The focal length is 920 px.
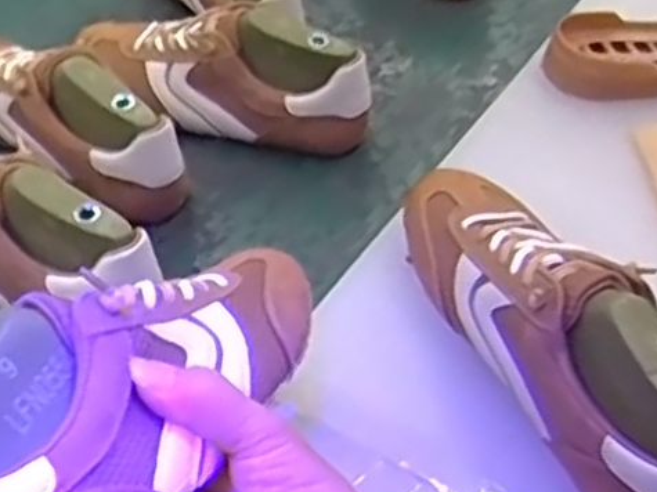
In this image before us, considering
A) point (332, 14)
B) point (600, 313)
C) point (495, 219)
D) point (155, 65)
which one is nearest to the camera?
point (600, 313)

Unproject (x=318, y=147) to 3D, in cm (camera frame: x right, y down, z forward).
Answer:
(-0.9, -7.9, 74.3)

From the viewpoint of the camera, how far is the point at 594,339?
1.482 feet

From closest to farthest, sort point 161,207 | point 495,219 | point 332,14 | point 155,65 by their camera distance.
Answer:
point 495,219, point 161,207, point 155,65, point 332,14

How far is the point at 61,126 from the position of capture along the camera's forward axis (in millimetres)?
671

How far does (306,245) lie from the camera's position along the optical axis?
0.68 m

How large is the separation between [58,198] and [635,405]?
0.35 metres

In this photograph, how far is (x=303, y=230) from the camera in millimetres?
692

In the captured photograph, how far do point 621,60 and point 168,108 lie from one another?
1.205 ft

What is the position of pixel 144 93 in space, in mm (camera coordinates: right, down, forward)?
(-154, -128, 768)

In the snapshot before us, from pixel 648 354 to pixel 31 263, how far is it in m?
0.37

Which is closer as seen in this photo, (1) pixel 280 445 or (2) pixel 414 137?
(1) pixel 280 445

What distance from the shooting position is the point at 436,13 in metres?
0.96

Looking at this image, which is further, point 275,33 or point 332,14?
point 332,14

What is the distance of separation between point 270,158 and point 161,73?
0.378ft

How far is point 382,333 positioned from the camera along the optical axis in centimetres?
56.0

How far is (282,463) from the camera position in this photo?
346 mm

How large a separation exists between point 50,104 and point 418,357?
0.33m

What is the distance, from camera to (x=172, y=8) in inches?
35.79

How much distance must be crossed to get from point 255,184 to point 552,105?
243 mm

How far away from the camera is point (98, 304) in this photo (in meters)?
0.35

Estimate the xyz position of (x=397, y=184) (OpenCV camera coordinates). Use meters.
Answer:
(0.053, -0.047, 0.720)

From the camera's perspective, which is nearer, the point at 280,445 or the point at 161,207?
the point at 280,445
